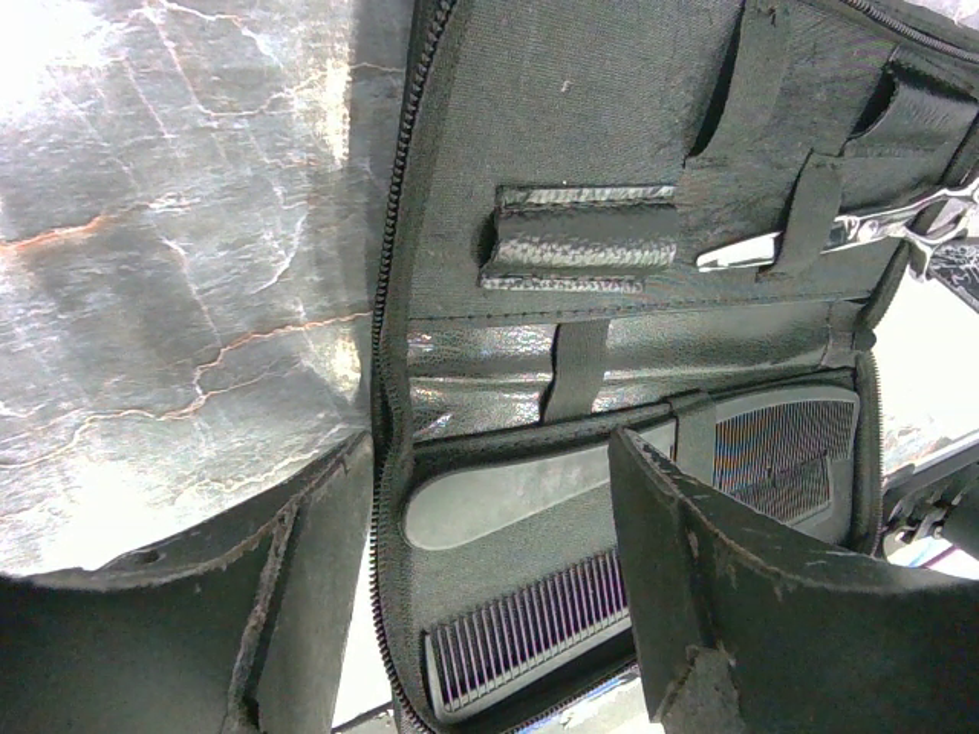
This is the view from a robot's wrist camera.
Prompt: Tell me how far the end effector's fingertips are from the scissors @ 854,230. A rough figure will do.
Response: 15 cm

